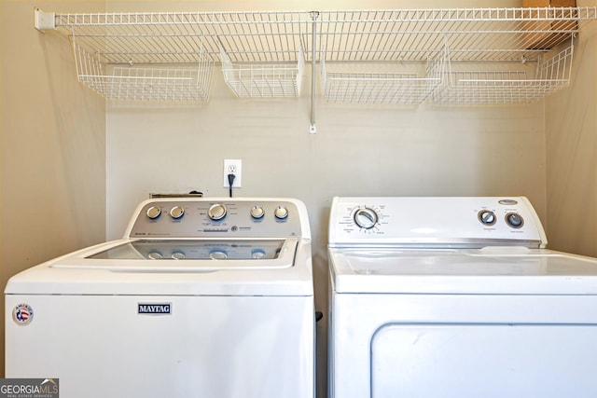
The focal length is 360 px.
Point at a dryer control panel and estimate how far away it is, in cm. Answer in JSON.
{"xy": [436, 223], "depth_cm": 118.1}
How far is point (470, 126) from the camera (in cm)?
147.1
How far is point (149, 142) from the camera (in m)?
1.51
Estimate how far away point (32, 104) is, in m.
1.11
